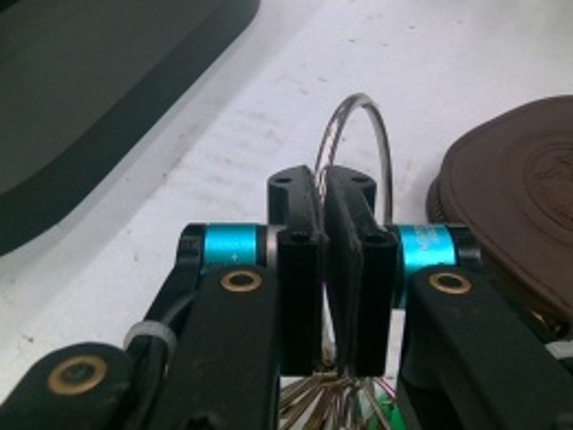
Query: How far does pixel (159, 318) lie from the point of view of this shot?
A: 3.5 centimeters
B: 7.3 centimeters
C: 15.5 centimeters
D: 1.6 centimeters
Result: B
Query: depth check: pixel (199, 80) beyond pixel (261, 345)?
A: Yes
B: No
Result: A
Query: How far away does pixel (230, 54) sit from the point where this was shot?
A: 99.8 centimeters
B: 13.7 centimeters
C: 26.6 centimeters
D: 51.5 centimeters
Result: C
